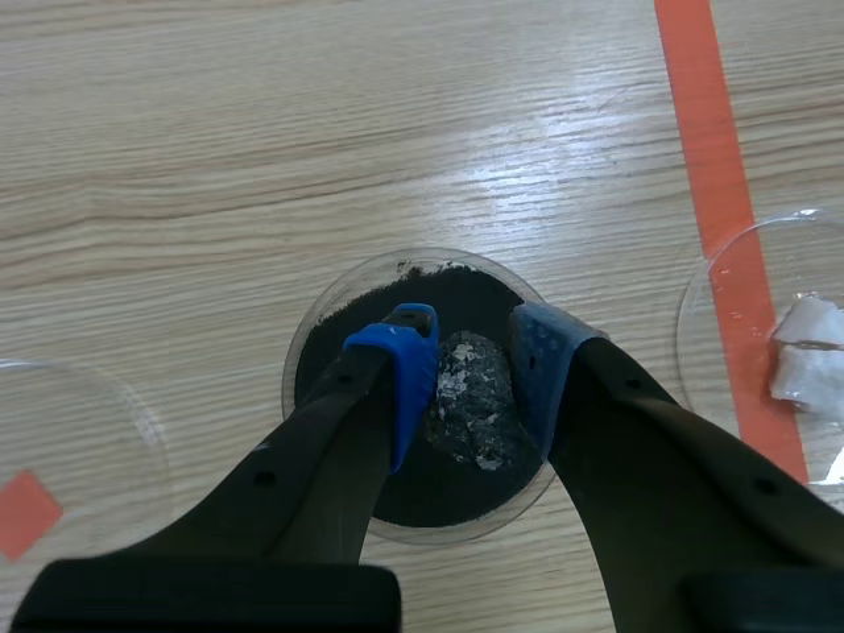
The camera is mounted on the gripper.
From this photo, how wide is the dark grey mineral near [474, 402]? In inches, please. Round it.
1 inch
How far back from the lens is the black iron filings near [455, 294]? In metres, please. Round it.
0.17 metres
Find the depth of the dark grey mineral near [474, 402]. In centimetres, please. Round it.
14 centimetres
